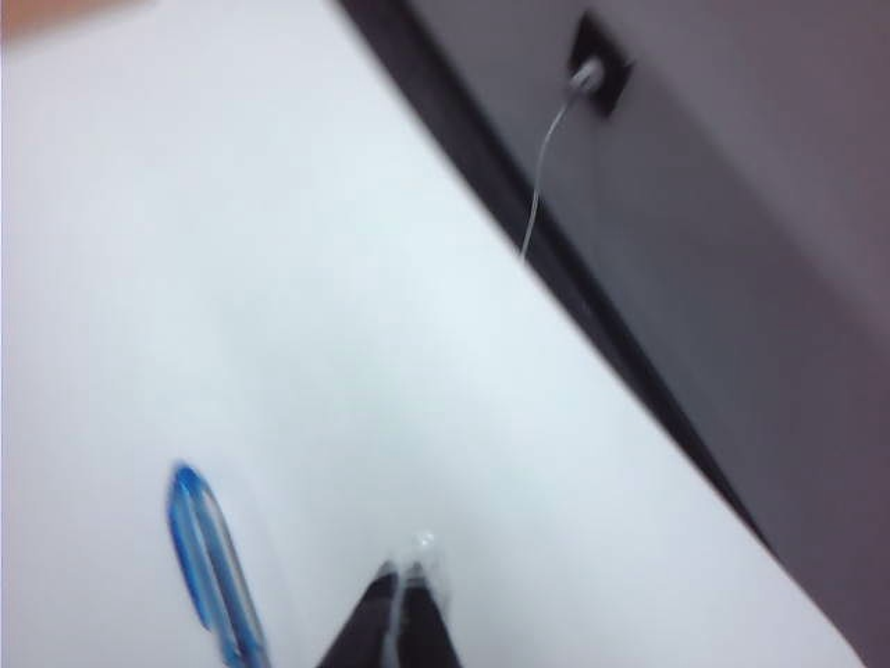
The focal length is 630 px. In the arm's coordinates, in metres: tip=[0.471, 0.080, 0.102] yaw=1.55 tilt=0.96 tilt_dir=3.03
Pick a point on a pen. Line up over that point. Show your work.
Pen: at (213, 564)
Going straight down, the gripper lands at: (377, 591)
Error right in the picture ≈ -0.055 m
Error up in the picture ≈ 0.008 m
Picture right, in the arm's axes = (cos(yaw), sin(yaw)) = (cos(1.55), sin(1.55)) = (0.021, 1.000)
Picture up, in the arm's axes = (-sin(yaw), cos(yaw)) = (-1.000, 0.021)
Move = error right × picture right + error up × picture up = -0.055 × (0.021, 1.000) + 0.008 × (-1.000, 0.021) = (-0.009, -0.055) m
Goal = tip + move = (0.471, 0.080) + (-0.009, -0.055) = (0.462, 0.025) m
Distance to move = √((-0.009)² + (-0.055)²) = 0.056 m
Lined up to begin with (within 0.02 m)? 0.056 ≥ 0.02, so no
